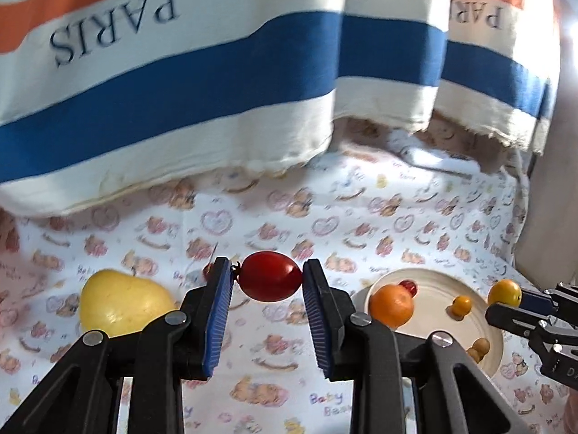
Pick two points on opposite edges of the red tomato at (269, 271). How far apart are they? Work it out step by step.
True size ~ 2.3 cm
Edges: (269, 251), (269, 302)
Size in pixels = 302 - 251 = 51 px
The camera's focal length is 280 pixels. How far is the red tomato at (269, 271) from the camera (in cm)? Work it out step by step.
Depth = focal length * true size / size in pixels = 280 * 2.3 / 51 = 12.6 cm
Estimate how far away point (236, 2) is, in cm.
18.7
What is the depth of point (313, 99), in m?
0.187
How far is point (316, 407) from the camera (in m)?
0.184
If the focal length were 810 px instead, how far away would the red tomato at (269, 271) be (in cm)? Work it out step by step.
Depth = focal length * true size / size in pixels = 810 * 2.3 / 51 = 36.5 cm
